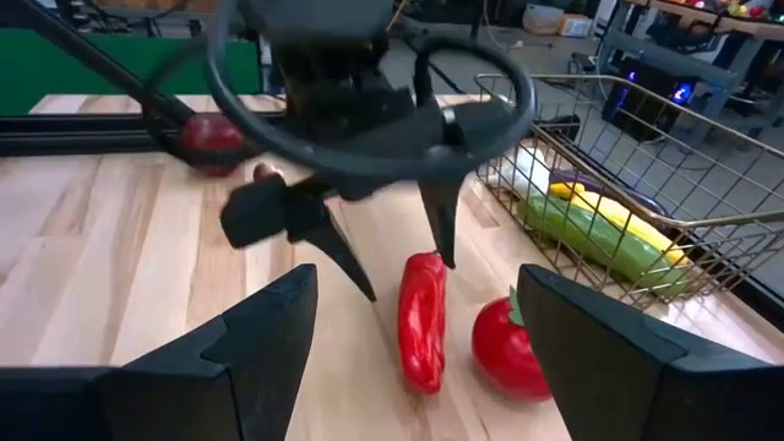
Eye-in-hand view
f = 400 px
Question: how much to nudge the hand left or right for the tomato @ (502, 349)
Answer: 0.06 m to the right

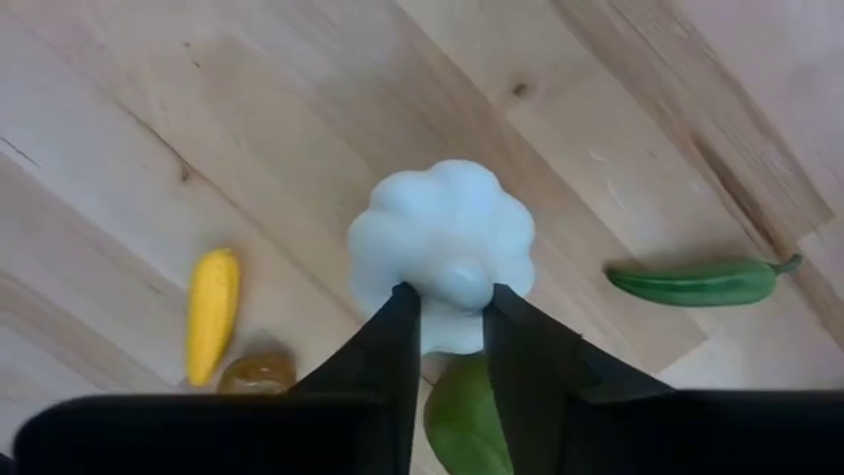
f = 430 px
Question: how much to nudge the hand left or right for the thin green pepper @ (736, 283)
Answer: 0.10 m to the right

